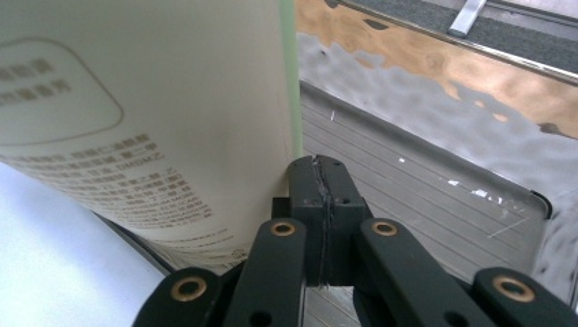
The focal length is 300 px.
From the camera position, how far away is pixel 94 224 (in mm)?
186

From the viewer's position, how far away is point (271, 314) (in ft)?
0.159

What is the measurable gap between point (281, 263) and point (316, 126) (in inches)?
6.22

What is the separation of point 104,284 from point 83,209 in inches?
2.11

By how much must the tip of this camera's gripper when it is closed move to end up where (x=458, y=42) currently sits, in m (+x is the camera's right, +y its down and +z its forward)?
(0.071, -0.063, 0.026)

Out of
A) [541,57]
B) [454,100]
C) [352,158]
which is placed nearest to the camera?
[454,100]

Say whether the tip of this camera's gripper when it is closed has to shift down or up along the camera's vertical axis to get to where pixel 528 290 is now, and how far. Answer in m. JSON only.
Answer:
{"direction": "down", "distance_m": 0.017}

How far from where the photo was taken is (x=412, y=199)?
0.180 metres

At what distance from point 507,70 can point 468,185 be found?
0.243 ft

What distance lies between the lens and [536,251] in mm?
160

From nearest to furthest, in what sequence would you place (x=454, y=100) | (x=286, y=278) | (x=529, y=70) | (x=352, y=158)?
(x=286, y=278) → (x=529, y=70) → (x=454, y=100) → (x=352, y=158)

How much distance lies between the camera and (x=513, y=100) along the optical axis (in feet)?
0.469

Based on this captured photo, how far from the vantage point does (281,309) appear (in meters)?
0.050

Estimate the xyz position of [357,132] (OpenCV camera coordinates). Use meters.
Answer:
(0.048, -0.021, 0.205)

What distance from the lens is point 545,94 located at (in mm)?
133

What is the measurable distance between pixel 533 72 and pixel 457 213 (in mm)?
83

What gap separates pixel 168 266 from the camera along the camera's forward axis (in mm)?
170

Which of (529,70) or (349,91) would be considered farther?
(349,91)

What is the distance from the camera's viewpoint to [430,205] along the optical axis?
177 millimetres

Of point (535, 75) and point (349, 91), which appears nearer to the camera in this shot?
point (535, 75)

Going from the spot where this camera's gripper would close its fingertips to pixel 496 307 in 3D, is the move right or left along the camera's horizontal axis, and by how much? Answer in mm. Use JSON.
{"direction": "right", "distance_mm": 28}

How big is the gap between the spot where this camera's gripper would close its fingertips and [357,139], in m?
0.100

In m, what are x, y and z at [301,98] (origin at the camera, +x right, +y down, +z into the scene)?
(0.010, -0.048, 0.222)

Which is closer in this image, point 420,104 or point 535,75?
point 535,75

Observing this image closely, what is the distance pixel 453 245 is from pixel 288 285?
0.146 m

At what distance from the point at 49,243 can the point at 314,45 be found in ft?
0.681

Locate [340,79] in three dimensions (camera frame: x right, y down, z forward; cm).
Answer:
(3.6, -5.8, 20.6)
